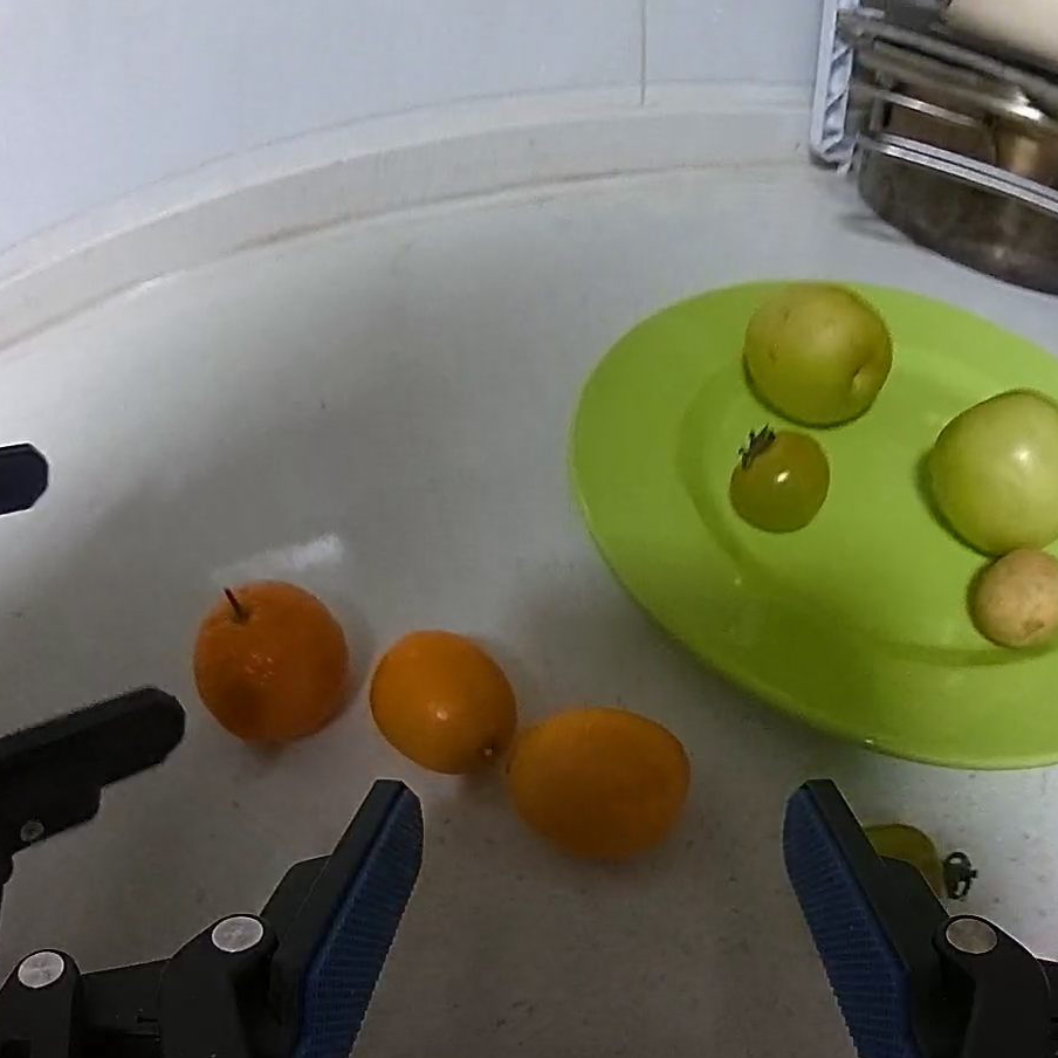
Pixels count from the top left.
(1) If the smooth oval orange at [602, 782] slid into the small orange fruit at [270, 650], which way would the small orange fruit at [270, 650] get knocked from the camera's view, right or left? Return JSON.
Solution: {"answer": "left"}
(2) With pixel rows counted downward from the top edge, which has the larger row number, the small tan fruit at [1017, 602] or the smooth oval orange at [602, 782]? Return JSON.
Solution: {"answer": "the smooth oval orange"}
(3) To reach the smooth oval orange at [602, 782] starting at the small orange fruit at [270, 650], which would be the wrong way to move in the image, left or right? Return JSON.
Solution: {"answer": "left"}
